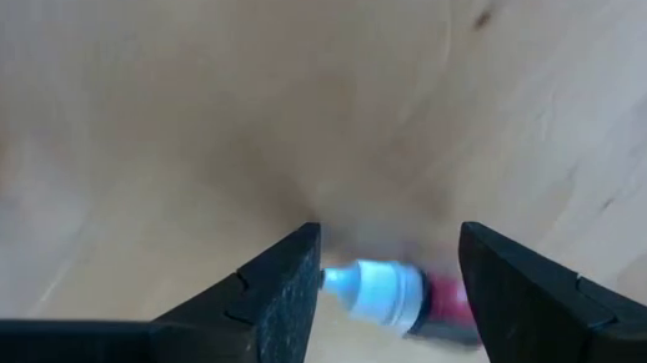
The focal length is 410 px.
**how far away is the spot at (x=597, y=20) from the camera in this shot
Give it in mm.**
97 millimetres.

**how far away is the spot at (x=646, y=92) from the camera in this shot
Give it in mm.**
108 millimetres.

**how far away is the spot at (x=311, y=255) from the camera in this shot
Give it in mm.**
93 millimetres.

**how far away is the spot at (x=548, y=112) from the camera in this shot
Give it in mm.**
106 millimetres.

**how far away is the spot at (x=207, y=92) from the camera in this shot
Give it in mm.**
92 millimetres.

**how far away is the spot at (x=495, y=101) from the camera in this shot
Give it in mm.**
103 millimetres.

